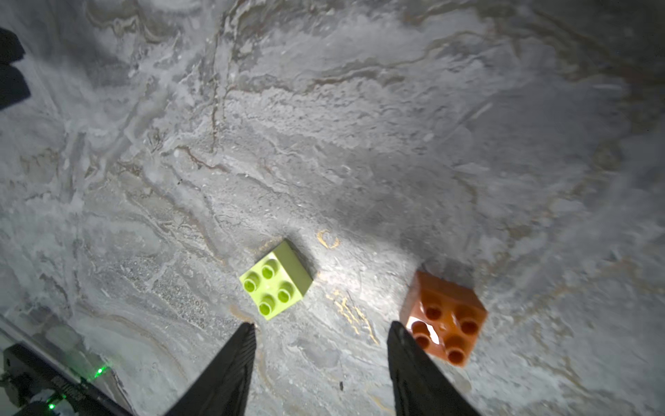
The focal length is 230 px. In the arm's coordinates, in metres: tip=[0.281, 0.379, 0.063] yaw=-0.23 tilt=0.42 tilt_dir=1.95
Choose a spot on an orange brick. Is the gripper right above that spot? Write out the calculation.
Orange brick: pixel (444, 312)
Where the gripper would land: (345, 280)
Offset right in the picture ≈ 0.052 m
Offset up in the picture ≈ 0.002 m
Picture right, in the arm's axes = (cos(yaw), sin(yaw)) = (cos(-0.23), sin(-0.23)) = (0.974, -0.228)
Picture up, in the arm's axes = (-sin(yaw), cos(yaw)) = (0.228, 0.974)
Move = offset right × picture right + offset up × picture up = 0.052 × (0.974, -0.228) + 0.002 × (0.228, 0.974) = (0.051, -0.010) m
Target = tip + move = (0.281, 0.379) + (0.051, -0.010) = (0.332, 0.369) m
Distance to move = √(0.051² + (-0.010)²) = 0.052 m
Lined up (within 0.02 m)? 0.052 ≥ 0.02, so no
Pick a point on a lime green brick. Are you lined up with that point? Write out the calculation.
Lime green brick: pixel (275, 282)
Where the gripper would land: (345, 280)
Offset right in the picture ≈ -0.038 m
Offset up in the picture ≈ 0.003 m
Picture right, in the arm's axes = (cos(yaw), sin(yaw)) = (cos(-0.23), sin(-0.23)) = (0.974, -0.228)
Picture up, in the arm's axes = (-sin(yaw), cos(yaw)) = (0.228, 0.974)
Move = offset right × picture right + offset up × picture up = -0.038 × (0.974, -0.228) + 0.003 × (0.228, 0.974) = (-0.036, 0.012) m
Target = tip + move = (0.281, 0.379) + (-0.036, 0.012) = (0.245, 0.391) m
Distance to move = √((-0.036)² + 0.012²) = 0.038 m
Lined up (within 0.02 m)? 0.038 ≥ 0.02, so no
